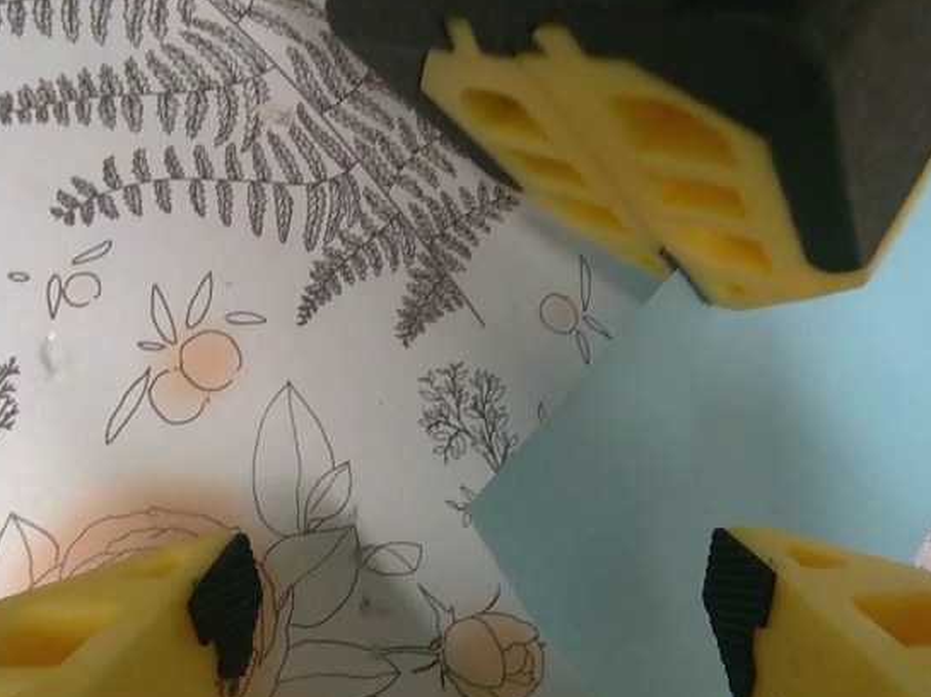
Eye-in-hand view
What is the distance that the fingertips are from the cyan-blue paper located at (831,419)?
Options: 5.9 in | 3.4 in | 10.4 in
3.4 in
